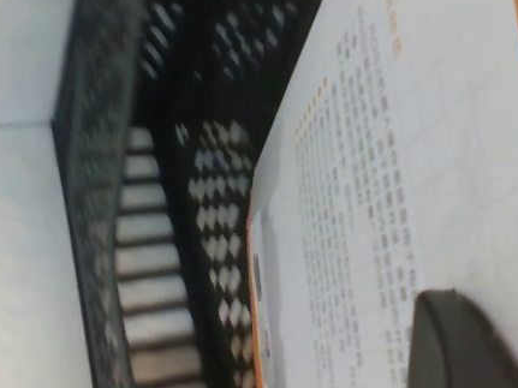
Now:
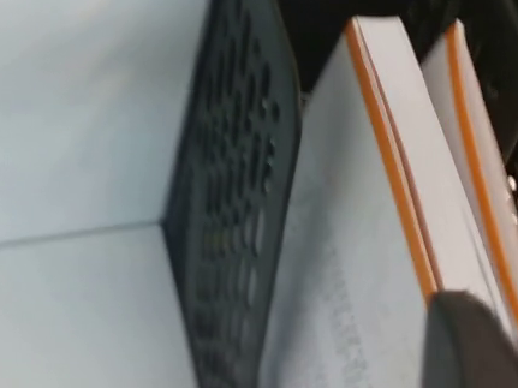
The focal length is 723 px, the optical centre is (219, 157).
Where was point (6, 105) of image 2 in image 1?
out of view
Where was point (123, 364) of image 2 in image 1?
[4, 248]
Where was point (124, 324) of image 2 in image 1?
[8, 215]
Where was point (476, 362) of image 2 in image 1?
on the gripper
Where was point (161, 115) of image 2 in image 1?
[52, 14]
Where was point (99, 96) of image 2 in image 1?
out of view
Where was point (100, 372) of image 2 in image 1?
out of view
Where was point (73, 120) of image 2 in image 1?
out of view
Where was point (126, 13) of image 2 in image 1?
out of view
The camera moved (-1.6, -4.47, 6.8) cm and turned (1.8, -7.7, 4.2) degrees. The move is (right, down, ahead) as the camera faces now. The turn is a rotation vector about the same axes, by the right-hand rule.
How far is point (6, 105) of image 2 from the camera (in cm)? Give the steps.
In image 1: out of view, so can't triangulate
Depth by eye ≈ 33.3 cm
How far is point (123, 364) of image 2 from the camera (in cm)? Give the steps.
In image 1: (4, 248)
Lens distortion: small
Corrected for the turn = (4, 248) rotated by (-1.8, 7.7, -4.2) degrees = (113, 280)
Shift in y = 280 − 364 = -84 px
Pixels from centre = 280 − 157 = 123 px
Depth = (focal length × move down − pixels from centre × move ahead) ÷ shift = (723 × (-4.47) − 123 × 6.8) ÷ (-84) = (-3231.81 − 836.4) ÷ (-84) = -4068.21 ÷ (-84) = 48.4 cm
